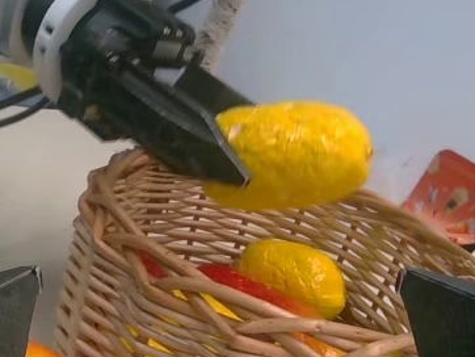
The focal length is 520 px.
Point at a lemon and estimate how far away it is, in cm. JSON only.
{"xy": [307, 151], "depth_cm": 19.5}
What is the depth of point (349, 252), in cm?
33.6
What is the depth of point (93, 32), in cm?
21.6
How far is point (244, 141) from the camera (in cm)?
19.9
